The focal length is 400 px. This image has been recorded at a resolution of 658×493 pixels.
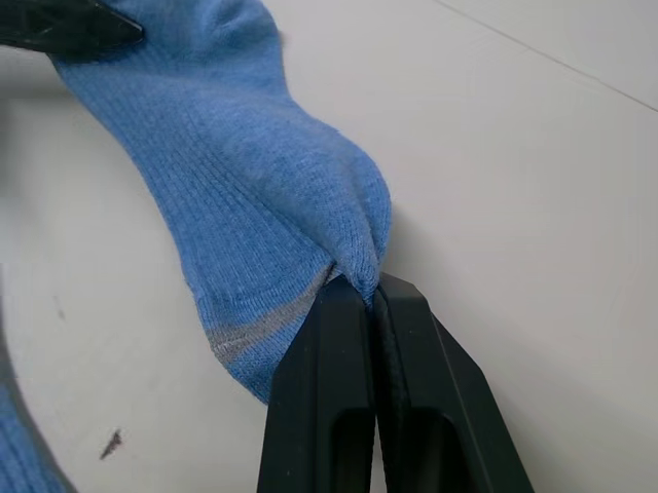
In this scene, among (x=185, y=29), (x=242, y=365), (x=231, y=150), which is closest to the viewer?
(x=242, y=365)

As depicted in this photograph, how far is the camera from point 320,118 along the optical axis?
6.26 inches

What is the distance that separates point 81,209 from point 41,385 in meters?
0.060

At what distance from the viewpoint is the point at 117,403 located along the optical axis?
10.9 centimetres

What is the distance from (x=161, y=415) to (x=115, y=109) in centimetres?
11.2

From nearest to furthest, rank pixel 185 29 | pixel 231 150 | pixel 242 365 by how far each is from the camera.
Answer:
pixel 242 365 → pixel 231 150 → pixel 185 29

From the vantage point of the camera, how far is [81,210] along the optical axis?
5.50 inches

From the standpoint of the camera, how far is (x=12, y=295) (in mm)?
126

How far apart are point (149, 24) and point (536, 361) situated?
196 mm

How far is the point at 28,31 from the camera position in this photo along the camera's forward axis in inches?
5.78

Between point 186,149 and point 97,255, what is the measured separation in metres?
0.046

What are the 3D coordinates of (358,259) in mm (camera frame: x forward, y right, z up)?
(89, 7, -3)

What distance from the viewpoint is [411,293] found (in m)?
0.077

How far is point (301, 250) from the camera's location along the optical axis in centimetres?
11.1

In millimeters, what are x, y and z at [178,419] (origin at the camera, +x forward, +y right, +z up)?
(106, -40, -47)

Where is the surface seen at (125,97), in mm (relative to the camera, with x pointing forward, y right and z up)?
(152, -77, 56)

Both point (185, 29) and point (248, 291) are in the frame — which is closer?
point (248, 291)

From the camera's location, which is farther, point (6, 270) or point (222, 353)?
point (6, 270)

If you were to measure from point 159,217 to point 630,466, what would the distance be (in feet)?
0.501

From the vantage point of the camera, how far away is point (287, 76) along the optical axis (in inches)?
6.93

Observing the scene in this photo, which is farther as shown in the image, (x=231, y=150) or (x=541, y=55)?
(x=541, y=55)

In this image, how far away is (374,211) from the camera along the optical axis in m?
0.109
